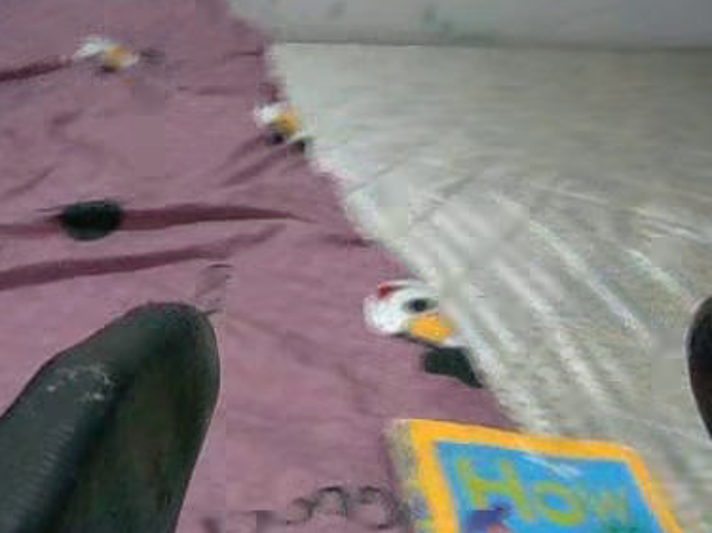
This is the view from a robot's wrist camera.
Tell which is farther away: the spot at 270,128 or the spot at 642,279. -> That would be the spot at 270,128.
The spot at 90,234 is further than the spot at 281,425 by how much? Measure in millimeters. -> Something like 221 millimeters.
How far does the camera sit from the spot at 149,461? Measure in millimeters. -> Estimated at 81 millimeters.
